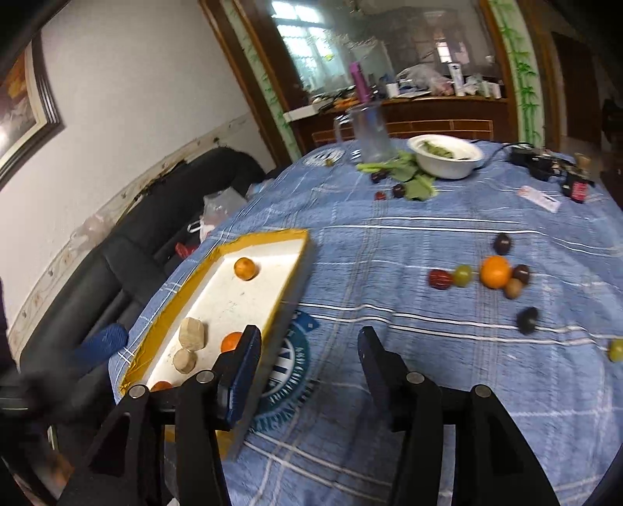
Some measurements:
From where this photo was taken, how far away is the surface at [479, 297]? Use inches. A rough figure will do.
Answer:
approx. 8 inches
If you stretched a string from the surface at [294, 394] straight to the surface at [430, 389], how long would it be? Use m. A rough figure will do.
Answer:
approx. 0.16 meters
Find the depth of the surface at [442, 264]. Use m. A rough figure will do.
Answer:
approx. 0.25 meters
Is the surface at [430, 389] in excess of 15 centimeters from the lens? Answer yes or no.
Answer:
no
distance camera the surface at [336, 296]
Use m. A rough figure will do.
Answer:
approx. 0.27 meters
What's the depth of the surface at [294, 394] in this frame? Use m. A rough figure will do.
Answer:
approx. 0.20 meters
